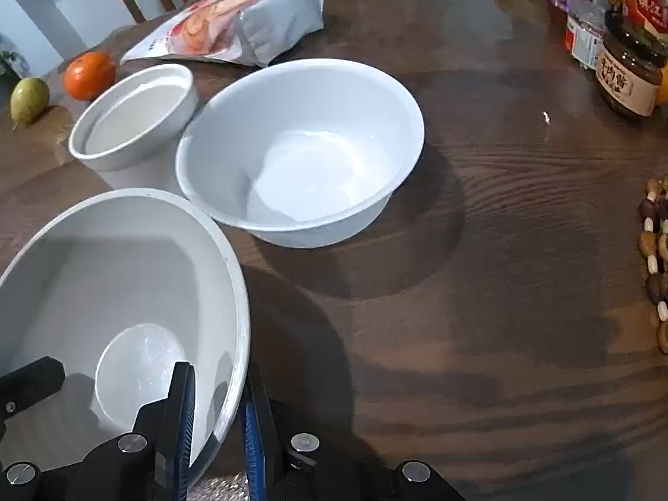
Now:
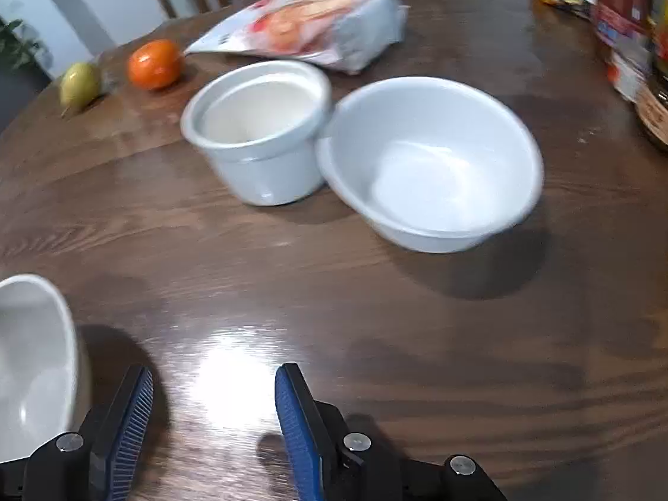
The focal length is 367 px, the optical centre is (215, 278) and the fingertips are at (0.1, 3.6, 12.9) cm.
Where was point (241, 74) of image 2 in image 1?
[133, 81]
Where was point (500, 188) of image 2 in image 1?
[387, 165]
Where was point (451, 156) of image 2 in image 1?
[345, 140]
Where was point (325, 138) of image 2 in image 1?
[183, 139]
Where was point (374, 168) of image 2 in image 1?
[258, 163]
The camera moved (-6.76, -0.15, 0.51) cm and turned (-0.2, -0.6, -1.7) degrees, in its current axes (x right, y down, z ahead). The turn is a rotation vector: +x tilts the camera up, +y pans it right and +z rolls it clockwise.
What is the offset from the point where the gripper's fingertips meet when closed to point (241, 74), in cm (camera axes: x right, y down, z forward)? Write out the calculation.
Match in image 1: (133, 81)
Lens distortion: too large to triangulate
Depth ~ 21.1 cm
Right of the camera ~ 1.7 cm
Down from the camera ~ -13.2 cm
From the fingertips = (right, down, depth) - fingertips = (1.7, -13.2, 21.1) - (0.1, 3.6, 12.9) = (1.6, -16.8, 8.2) cm
Between the fingers? no
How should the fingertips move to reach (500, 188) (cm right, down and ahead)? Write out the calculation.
Match in image 1: (387, 165)
Lens distortion: too large to triangulate
Depth ~ 14.8 cm
Right of the camera ~ 15.2 cm
Down from the camera ~ -4.8 cm
From the fingertips = (right, down, depth) - fingertips = (15.2, -4.8, 14.8) - (0.1, 3.6, 12.9) = (15.1, -8.4, 1.9) cm
Between the fingers? no
